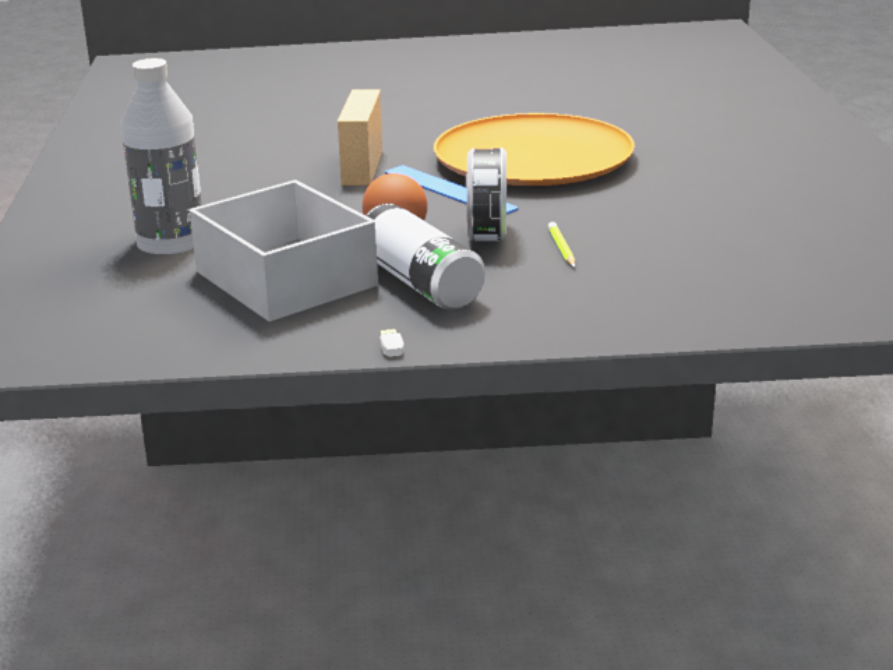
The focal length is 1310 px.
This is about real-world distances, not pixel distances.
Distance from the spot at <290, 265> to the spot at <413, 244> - 0.106 metres
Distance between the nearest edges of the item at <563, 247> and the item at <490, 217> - 0.039 metres
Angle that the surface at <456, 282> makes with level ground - 90 degrees
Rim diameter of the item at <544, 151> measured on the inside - 0.205 metres
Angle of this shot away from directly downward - 63 degrees
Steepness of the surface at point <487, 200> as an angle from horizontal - 75 degrees
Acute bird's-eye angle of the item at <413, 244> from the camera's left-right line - 58 degrees
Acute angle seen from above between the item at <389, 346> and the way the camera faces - 11 degrees
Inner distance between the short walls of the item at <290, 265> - 0.125 metres
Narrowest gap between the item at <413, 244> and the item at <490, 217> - 0.041 metres
